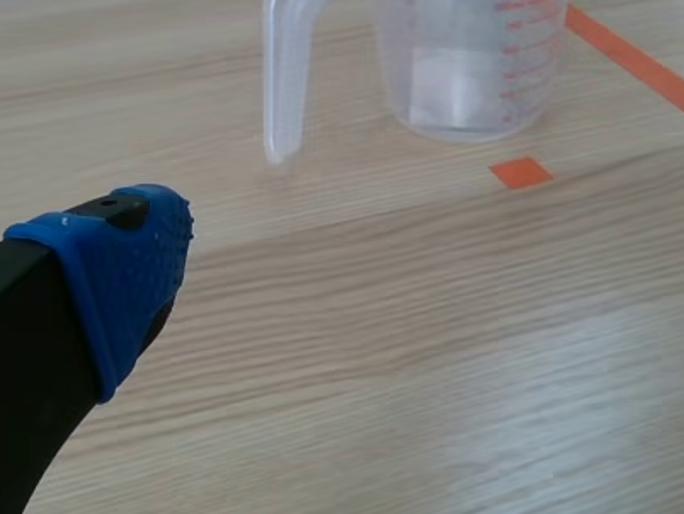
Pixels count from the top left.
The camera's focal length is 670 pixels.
By how much does the camera's distance to the surface at 60,109 exceed its distance to the surface at 33,307?
[a] 28.5 cm
[b] 14.2 cm
[a] 28.5 cm
By how much does the camera's distance to the surface at 587,74 exceed its distance to the surface at 329,188?
[a] 2.9 cm
[b] 5.6 cm
[b] 5.6 cm
Is the surface at 31,102 out past 80 cm from the camera?
[a] Yes
[b] No
[b] No
Depth reading at the surface at 22,140?
[a] 34.1 cm
[b] 13.1 cm
[c] 21.1 cm
[d] 8.1 cm
[a] 34.1 cm
Along the viewing direction, how far away is the surface at 155,72?
[a] 39.4 cm
[b] 57.5 cm
[c] 83.9 cm
[a] 39.4 cm
The surface at 31,102 is how far from the surface at 155,72?
[a] 6.8 cm
[b] 15.0 cm
[a] 6.8 cm
